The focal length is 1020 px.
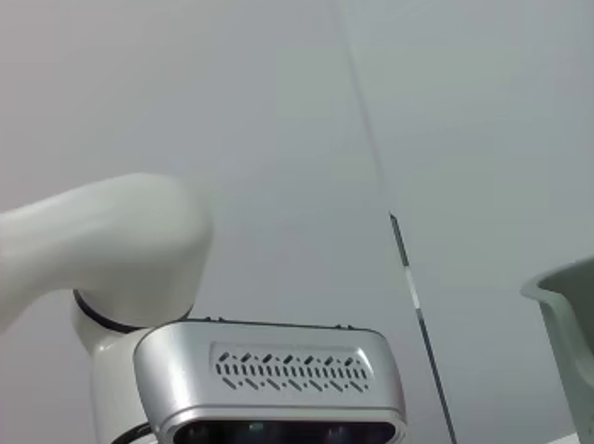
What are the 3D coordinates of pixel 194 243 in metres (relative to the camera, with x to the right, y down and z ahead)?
(-0.050, 0.011, 0.514)

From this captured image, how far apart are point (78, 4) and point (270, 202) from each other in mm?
237

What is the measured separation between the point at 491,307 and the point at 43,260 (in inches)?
21.55

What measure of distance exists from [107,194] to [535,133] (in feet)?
1.730

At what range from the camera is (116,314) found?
1.707 ft

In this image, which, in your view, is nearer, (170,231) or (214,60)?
(170,231)

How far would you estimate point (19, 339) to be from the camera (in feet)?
3.113

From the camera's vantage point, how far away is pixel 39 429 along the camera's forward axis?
3.133 feet

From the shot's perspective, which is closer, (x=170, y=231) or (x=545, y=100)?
(x=170, y=231)

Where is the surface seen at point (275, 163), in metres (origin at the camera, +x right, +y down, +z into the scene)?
(-0.019, -0.053, 0.936)

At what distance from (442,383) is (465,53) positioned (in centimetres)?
30.8

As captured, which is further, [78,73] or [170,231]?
[78,73]

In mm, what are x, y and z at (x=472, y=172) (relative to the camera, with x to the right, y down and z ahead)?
(161, -46, 934)

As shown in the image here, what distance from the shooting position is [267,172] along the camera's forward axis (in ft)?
3.072

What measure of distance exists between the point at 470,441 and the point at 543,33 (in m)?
0.386

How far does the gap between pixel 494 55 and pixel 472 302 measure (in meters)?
0.229

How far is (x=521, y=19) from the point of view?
0.920 metres

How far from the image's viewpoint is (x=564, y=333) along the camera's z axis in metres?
0.479

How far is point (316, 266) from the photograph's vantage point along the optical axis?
94.3cm

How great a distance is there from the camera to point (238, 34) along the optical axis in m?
0.926

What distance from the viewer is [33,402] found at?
953mm
